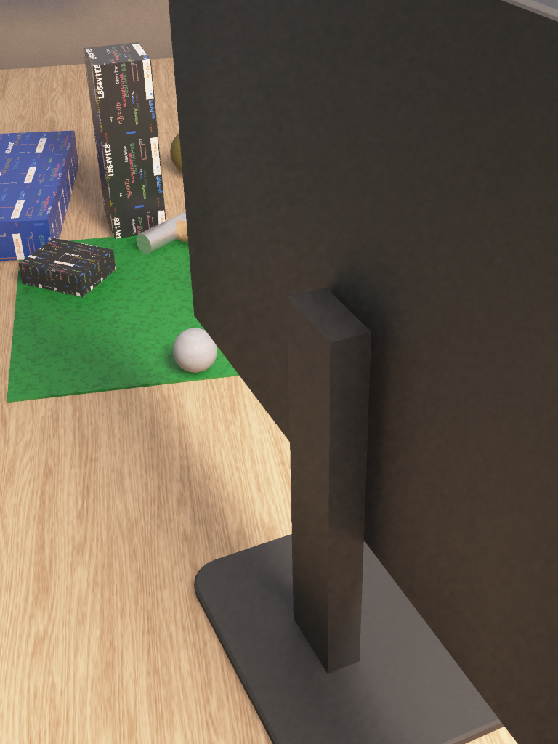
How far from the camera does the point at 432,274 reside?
0.466 meters

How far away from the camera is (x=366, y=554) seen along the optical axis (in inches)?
30.62

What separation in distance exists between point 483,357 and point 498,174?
0.281ft

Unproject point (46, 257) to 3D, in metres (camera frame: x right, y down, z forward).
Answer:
(-0.271, -0.133, 1.159)

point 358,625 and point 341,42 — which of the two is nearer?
point 341,42

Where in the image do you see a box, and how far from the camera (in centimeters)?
(126, 136), 118.9 centimeters

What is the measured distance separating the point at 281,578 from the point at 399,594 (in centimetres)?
9.0

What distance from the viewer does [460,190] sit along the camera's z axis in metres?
0.426

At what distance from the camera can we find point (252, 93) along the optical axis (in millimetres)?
614

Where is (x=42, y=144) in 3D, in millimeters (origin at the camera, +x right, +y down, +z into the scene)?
(-329, -316, 1384)

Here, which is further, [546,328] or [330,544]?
[330,544]

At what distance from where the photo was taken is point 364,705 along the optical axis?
66.2cm

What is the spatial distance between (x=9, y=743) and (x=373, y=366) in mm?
354

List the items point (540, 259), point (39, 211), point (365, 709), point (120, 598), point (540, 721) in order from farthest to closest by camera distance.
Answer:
point (39, 211)
point (120, 598)
point (365, 709)
point (540, 721)
point (540, 259)

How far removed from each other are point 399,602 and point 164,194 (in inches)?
31.49

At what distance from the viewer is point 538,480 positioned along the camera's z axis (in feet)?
1.401

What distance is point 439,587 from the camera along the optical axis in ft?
1.789

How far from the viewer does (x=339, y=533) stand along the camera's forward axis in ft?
2.015
